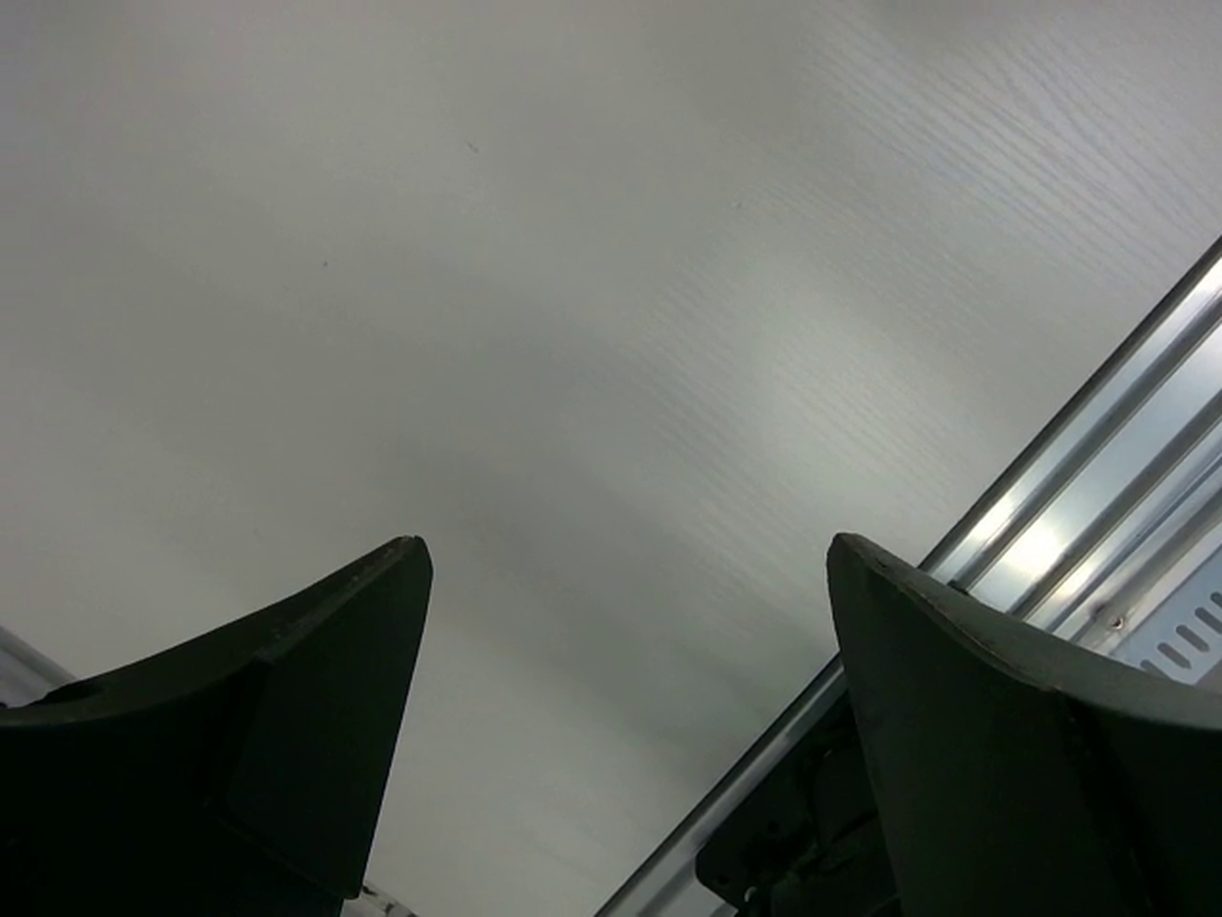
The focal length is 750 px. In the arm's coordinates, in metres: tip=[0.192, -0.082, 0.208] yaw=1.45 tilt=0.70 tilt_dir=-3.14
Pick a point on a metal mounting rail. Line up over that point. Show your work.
Metal mounting rail: pixel (1093, 543)
Where the gripper would land: (677, 428)
Gap right in the picture ≈ 0.188 m
Gap up in the picture ≈ -0.052 m
Picture right, in the arm's axes = (cos(yaw), sin(yaw)) = (cos(1.45), sin(1.45)) = (0.121, 0.993)
Picture up, in the arm's axes = (-sin(yaw), cos(yaw)) = (-0.993, 0.121)
Move = gap right × picture right + gap up × picture up = 0.188 × (0.121, 0.993) + (-0.052) × (-0.993, 0.121) = (0.074, 0.180) m
Goal = tip + move = (0.192, -0.082) + (0.074, 0.180) = (0.266, 0.098) m
Distance to move = √(0.074² + 0.180²) = 0.195 m
Lined up already (within 0.02 m)? 0.195 ≥ 0.02, so no
